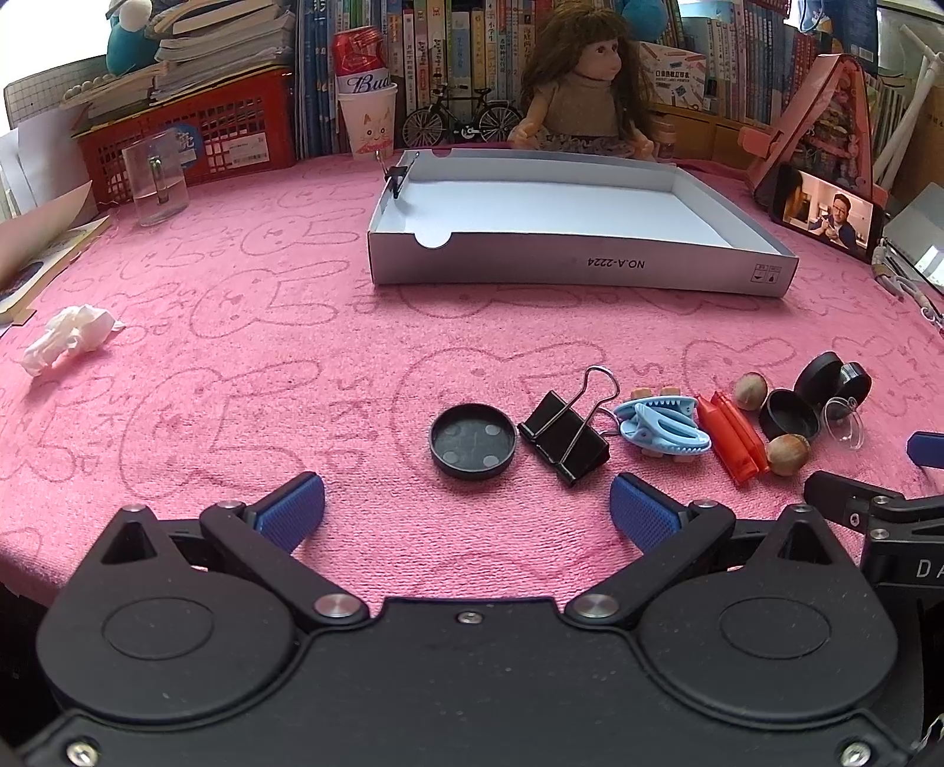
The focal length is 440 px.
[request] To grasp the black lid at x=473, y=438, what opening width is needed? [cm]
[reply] About 3.4cm, judging by the image.
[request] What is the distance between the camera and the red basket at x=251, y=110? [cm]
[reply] 48.0cm, roughly.
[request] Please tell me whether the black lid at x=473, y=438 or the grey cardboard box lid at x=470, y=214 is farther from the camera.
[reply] I'd go with the grey cardboard box lid.
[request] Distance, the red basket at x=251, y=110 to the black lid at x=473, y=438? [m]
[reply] Best guess: 0.586m.
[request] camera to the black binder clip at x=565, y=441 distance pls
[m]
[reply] Its depth is about 0.166m.
